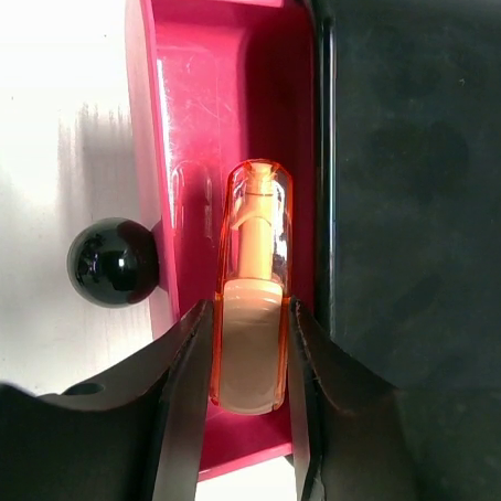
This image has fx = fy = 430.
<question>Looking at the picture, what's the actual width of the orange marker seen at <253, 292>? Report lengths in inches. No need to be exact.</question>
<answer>1 in</answer>
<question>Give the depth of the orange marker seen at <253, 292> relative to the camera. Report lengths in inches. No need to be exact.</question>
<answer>5 in</answer>
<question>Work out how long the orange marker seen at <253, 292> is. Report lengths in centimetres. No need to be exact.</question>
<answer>8 cm</answer>
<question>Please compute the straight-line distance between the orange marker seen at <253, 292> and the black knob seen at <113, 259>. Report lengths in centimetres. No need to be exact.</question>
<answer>5 cm</answer>
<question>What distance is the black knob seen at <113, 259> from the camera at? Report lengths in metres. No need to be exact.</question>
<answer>0.14 m</answer>
